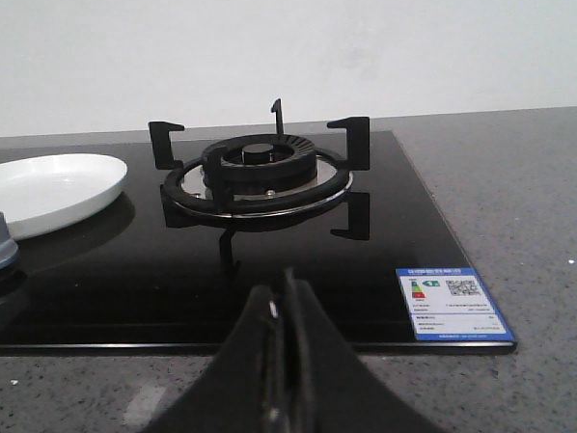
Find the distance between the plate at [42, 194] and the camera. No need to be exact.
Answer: 46 cm
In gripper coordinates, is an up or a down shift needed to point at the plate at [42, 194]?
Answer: down
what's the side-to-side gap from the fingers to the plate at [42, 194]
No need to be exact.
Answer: left: 23 cm
